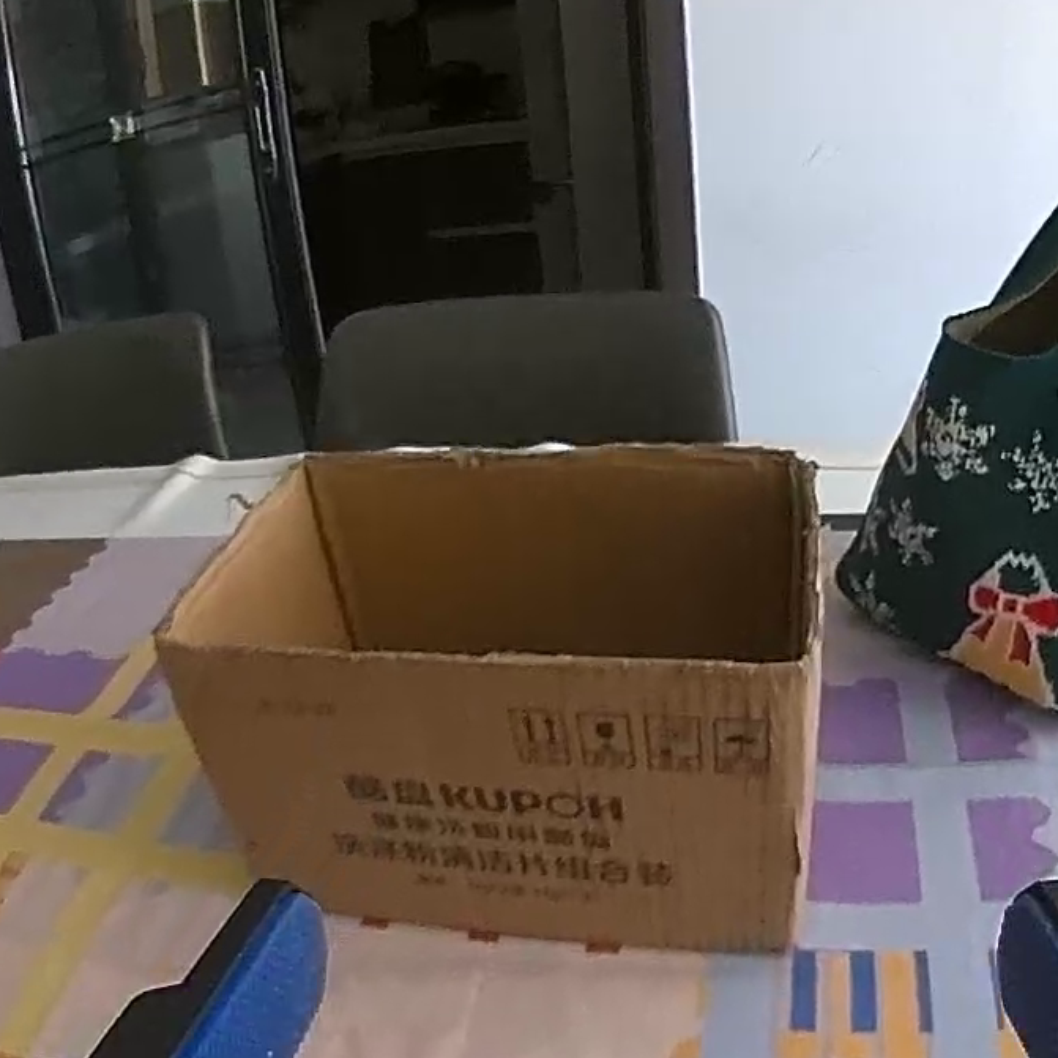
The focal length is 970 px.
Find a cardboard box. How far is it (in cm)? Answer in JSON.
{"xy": [476, 692], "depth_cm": 30.2}
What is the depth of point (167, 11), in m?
1.367
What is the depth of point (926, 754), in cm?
46.3
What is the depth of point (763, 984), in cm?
35.9
